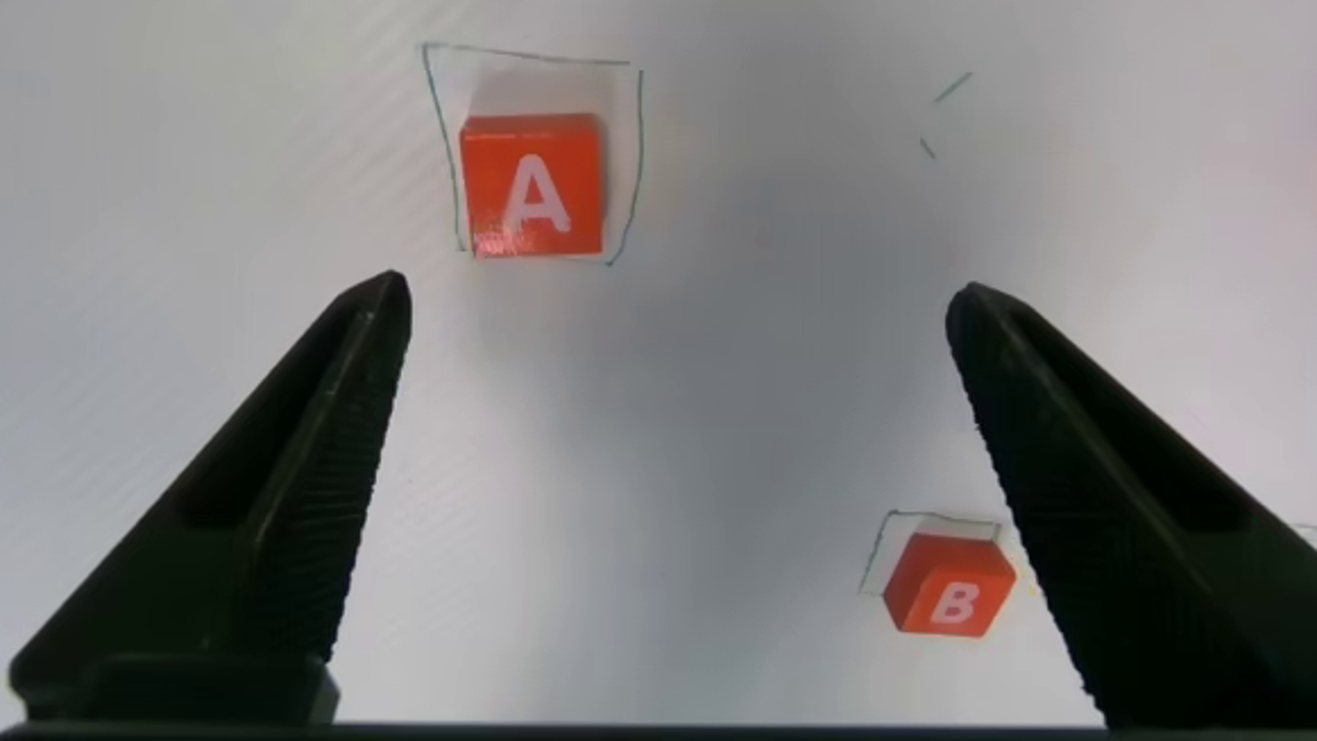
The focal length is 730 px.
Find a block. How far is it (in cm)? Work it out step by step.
Position in the image: (527, 152)
Edges: (466, 187), (604, 183)
Apparent size = sqrt((604 - 466)**2 + (187 - 183)**2) = 138 px
Actual size ~ 3.1 cm
Distance = focal length * actual size / apparent size = 730 * 3.1 / 138 = 16.4 cm
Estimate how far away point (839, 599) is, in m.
0.248
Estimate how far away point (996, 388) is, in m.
0.107
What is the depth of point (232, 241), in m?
0.180
